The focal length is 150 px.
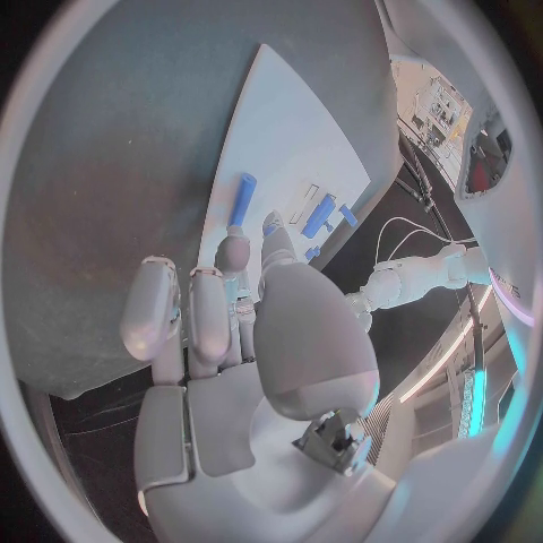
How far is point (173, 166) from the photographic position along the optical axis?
0.277 ft

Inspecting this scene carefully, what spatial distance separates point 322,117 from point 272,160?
0.068 metres

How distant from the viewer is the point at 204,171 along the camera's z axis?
0.102 meters

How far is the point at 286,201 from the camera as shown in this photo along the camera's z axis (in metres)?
0.180

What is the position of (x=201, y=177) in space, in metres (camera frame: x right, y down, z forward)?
(-0.050, -0.059, 0.104)

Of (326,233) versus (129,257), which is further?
(326,233)

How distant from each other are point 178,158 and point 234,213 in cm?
6.2

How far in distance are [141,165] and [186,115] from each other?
1.48 inches

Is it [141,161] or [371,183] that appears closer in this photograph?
[141,161]

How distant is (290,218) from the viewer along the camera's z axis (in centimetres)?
20.8

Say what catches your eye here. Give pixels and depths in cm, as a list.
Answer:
- cylinder (242, 198): 12.1 cm

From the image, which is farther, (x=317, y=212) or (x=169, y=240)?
(x=317, y=212)

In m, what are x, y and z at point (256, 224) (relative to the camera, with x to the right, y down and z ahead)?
(-0.011, -0.044, 0.176)

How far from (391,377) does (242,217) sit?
145.0 cm

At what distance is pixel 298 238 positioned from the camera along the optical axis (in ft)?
0.872

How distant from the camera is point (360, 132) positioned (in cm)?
16.4

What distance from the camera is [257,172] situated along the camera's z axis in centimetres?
12.7

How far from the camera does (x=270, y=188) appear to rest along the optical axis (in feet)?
0.493
